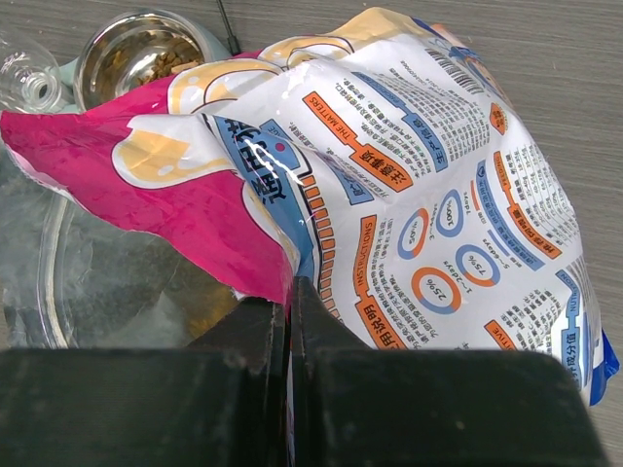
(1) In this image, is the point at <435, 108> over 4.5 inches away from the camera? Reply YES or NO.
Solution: YES
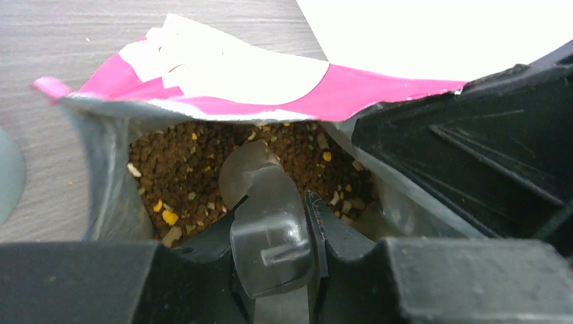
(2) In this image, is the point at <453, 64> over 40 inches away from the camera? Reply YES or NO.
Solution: NO
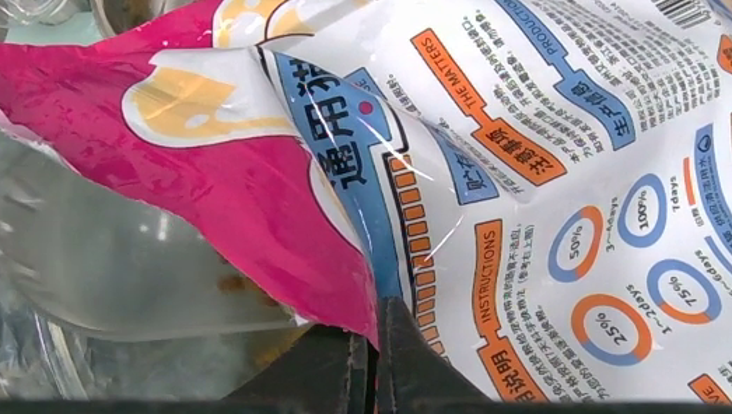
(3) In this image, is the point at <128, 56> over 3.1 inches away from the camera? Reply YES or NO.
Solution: YES
